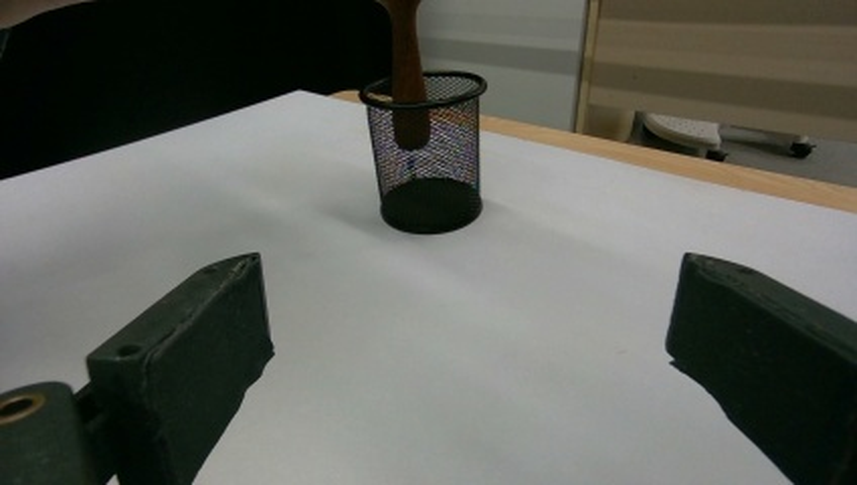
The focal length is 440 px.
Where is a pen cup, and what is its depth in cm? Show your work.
Position in the image: (427, 172)
Edges: (374, 161), (478, 146)
Apparent span = √((478 − 374)² + (161 − 146)²) = 105 px
Real span ≈ 7.5 cm
Distance from the camera = focal length × real span ÷ apparent span = 440 × 7.5 ÷ 105 = 31.4 cm
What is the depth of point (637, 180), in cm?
37.9
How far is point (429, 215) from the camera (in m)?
0.322
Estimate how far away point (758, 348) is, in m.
0.072
